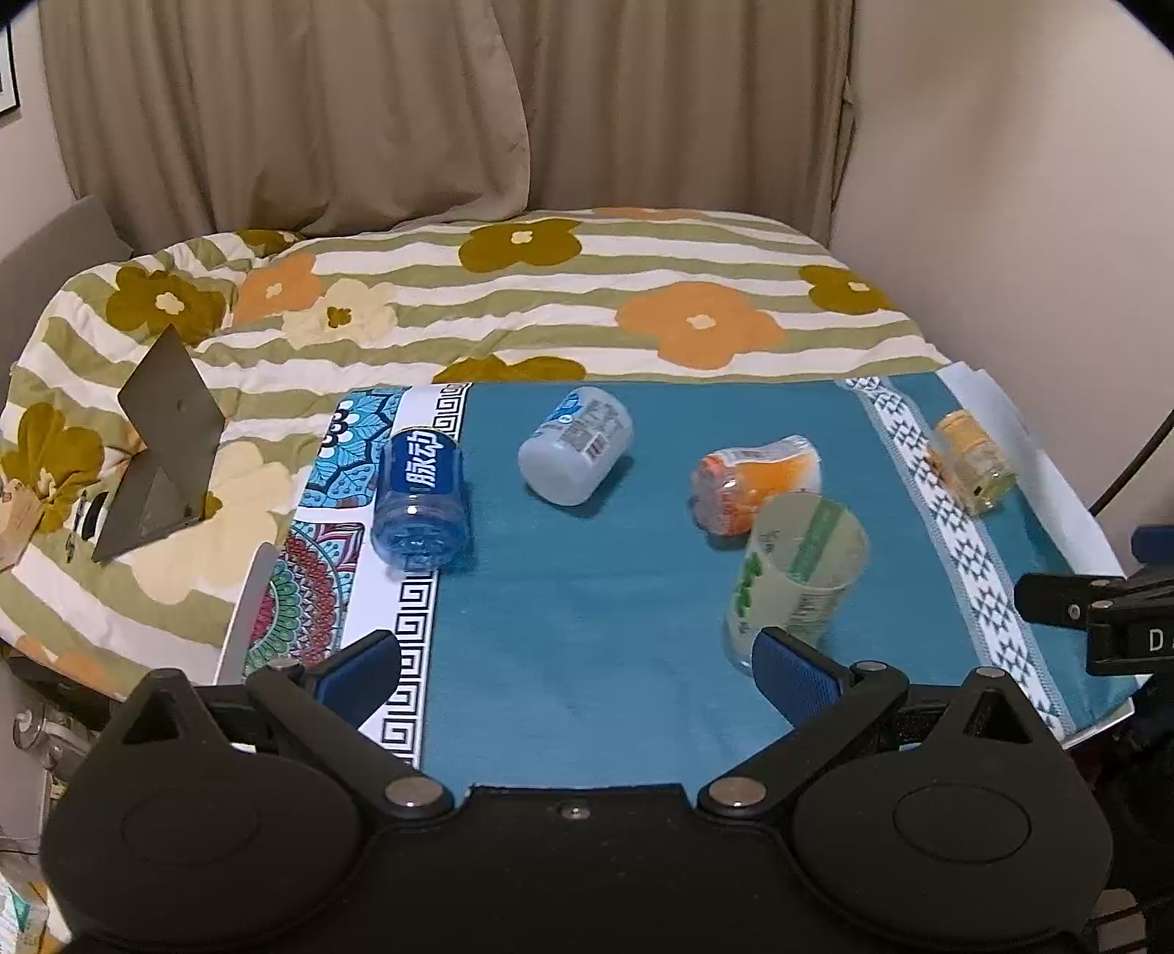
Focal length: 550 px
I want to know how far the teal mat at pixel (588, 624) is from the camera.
Maybe 34.8 cm.

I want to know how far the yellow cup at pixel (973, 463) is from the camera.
Maybe 37.7 cm.

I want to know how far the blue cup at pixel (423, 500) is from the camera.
Maybe 33.8 cm.

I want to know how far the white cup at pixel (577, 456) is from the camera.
Maybe 37.5 cm.

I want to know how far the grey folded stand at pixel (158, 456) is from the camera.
Maybe 56.1 cm.

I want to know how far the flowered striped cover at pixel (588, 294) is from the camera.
Maybe 95.7 cm.

